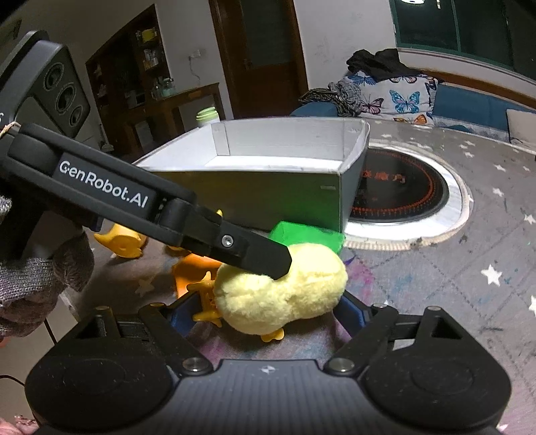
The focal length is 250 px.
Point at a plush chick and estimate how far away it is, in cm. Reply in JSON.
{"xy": [281, 294], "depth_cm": 12.0}
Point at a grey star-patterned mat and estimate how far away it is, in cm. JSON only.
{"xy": [435, 267], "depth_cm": 17.8}
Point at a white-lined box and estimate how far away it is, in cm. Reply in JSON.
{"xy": [284, 187], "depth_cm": 21.1}
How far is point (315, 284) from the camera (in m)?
0.119
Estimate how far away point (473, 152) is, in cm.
34.7
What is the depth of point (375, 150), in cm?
39.6
